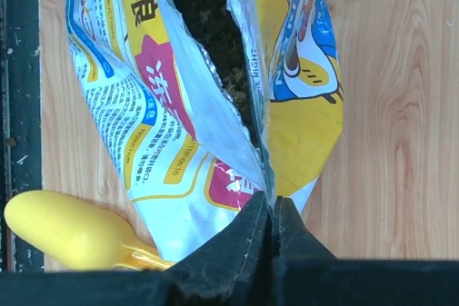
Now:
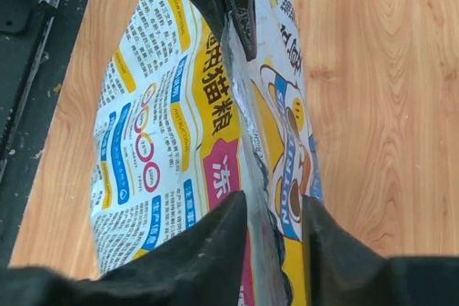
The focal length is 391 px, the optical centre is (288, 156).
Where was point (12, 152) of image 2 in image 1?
[9, 51]
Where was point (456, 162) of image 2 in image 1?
out of view
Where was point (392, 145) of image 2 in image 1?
[420, 1]
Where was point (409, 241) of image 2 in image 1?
[435, 110]
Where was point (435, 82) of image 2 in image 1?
out of view
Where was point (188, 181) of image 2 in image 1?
moved
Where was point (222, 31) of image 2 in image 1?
moved
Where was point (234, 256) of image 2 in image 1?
on the gripper
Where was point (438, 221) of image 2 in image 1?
out of view
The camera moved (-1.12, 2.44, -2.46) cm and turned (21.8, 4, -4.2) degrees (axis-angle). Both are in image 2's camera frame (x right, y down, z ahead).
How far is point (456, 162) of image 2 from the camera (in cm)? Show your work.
Same point in image 1: out of view, so can't triangulate
Estimated depth: about 48.3 cm
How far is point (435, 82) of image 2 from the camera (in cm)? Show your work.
Same point in image 1: out of view, so can't triangulate
Estimated depth: about 51.5 cm
